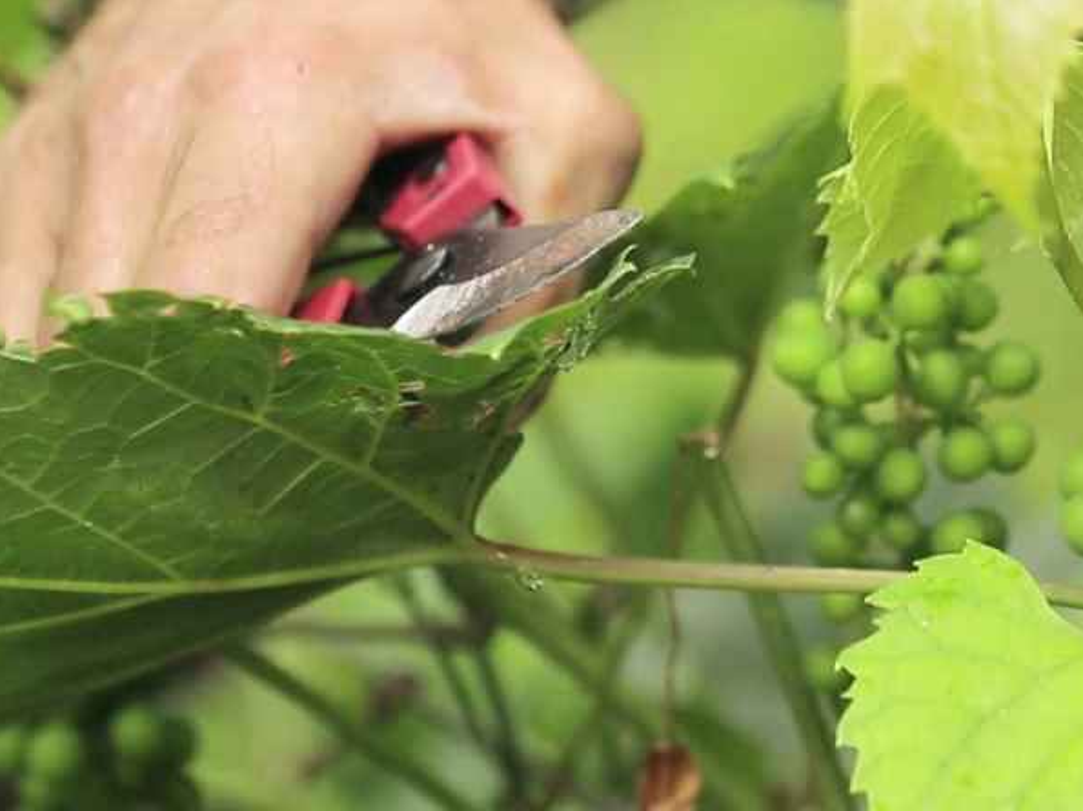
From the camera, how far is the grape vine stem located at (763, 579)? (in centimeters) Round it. 55 cm.
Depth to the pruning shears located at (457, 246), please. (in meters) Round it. 0.60 m.
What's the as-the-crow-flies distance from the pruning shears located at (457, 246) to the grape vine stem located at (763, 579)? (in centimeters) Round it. 9 cm.
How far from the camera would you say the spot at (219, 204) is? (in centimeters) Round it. 60 cm.
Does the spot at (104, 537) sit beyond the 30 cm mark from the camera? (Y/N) Y.
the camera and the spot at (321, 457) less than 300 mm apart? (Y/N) N.
